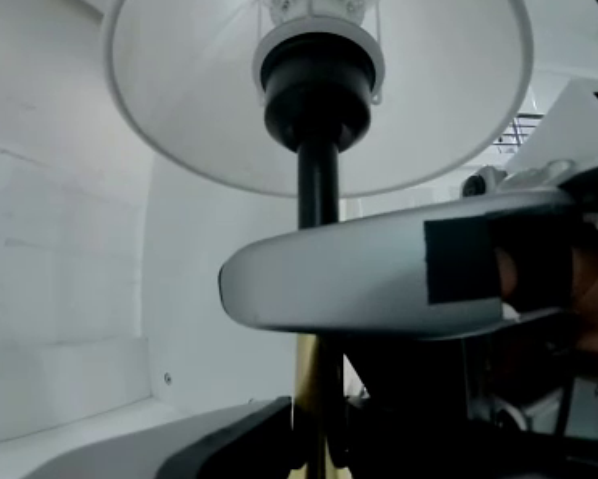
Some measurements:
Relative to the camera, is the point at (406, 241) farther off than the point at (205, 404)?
No.
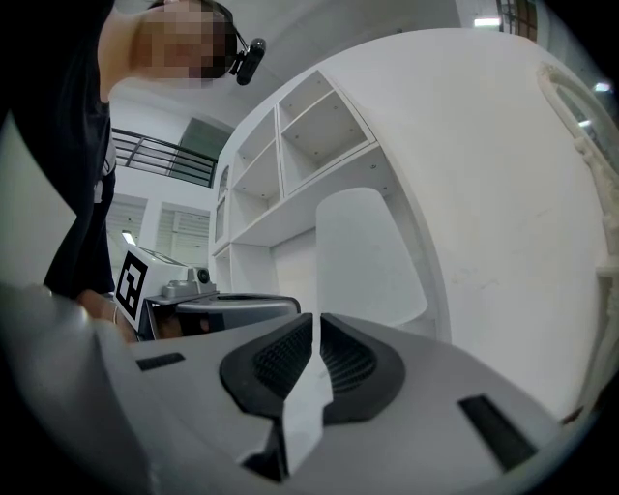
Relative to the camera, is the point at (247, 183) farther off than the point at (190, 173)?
No.
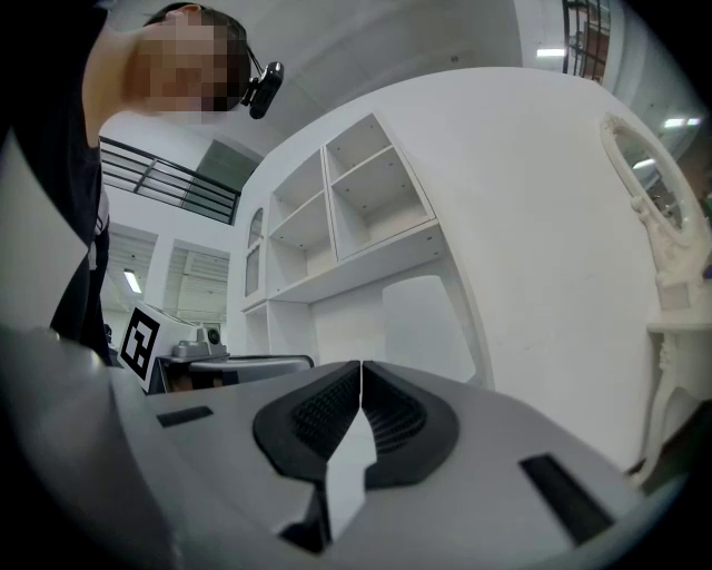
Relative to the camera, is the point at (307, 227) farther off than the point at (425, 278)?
Yes.
